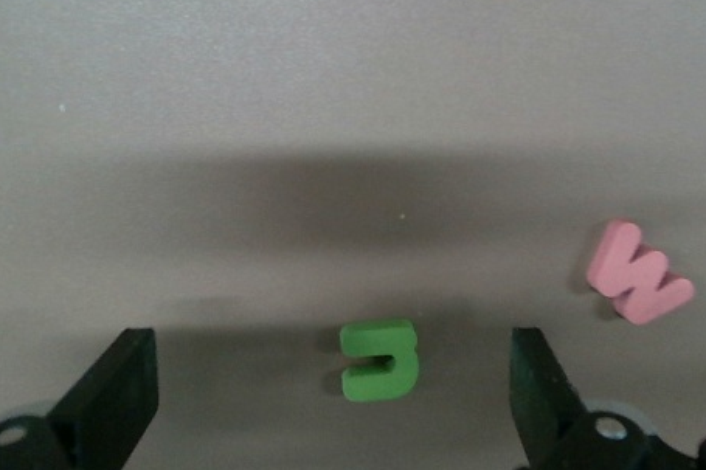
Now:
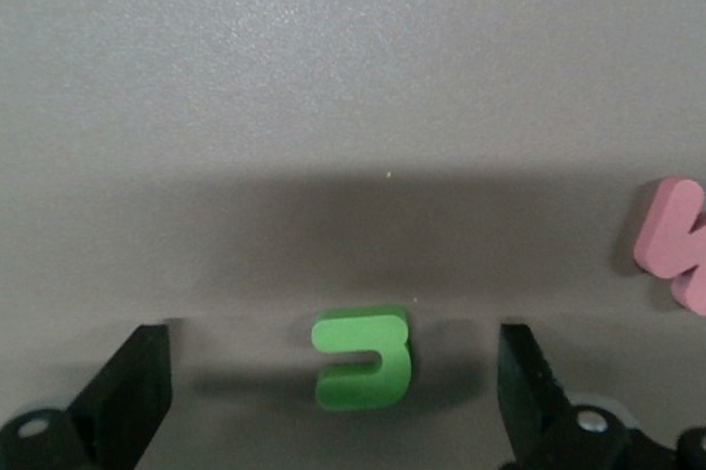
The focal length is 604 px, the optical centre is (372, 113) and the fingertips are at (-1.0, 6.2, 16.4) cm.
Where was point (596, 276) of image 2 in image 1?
[557, 293]
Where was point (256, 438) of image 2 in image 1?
[266, 422]
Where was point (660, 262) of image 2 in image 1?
[607, 284]
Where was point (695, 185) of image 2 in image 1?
[635, 227]
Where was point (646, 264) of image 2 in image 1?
[596, 285]
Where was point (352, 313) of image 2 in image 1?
[372, 325]
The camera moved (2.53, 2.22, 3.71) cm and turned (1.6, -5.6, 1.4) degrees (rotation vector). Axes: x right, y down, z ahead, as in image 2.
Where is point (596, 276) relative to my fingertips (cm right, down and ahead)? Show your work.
In image 1: (557, 293)
Lens distortion: small
Without the rotation = (557, 293) rotated by (-1.6, 5.6, -1.4) degrees = (631, 313)
Disparity in y = 313 - 276 = 37 px
Pixels from centre = 313 - 113 = 200 px
Depth = (focal length * move down - pixels from centre * move ahead) / disparity = (604 * 2.22 - 200 * 3.71) / 37 = (1340.88 - 742) / 37 = 598.88 / 37 = 16.2 cm
Right of the camera = (x - centre x) * depth / focal length = (596 - 372) * 16.2 / 604 = 6.0 cm
Down from the camera = (y - centre y) * depth / focal length = (276 - 113) * 16.2 / 604 = 4.4 cm
Offset = (right, down, depth) - fingertips = (6.0, 4.4, 16.2) - (-1.0, 6.2, 16.4) = (7.0, -1.8, -0.2) cm
Would the fingertips close on that exact spot? no
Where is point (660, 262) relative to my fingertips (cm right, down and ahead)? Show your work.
In image 1: (607, 284)
Lens distortion: small
Without the rotation = (607, 284) rotated by (-1.6, 5.6, -1.4) degrees = (685, 304)
Disparity in y = 304 - 262 = 42 px
Pixels from centre = 304 - 113 = 191 px
Depth = (focal length * move down - pixels from centre * move ahead) / disparity = (604 * 2.22 - 191 * 3.71) / 42 = (1340.88 - 708.61) / 42 = 632.27 / 42 = 15.1 cm
Right of the camera = (x - centre x) * depth / focal length = (660 - 372) * 15.1 / 604 = 7.2 cm
Down from the camera = (y - centre y) * depth / focal length = (262 - 113) * 15.1 / 604 = 3.7 cm
Offset = (right, down, depth) - fingertips = (7.2, 3.7, 15.1) - (-1.0, 6.2, 16.4) = (8.2, -2.5, -1.3) cm
Would the fingertips close on that exact spot? no
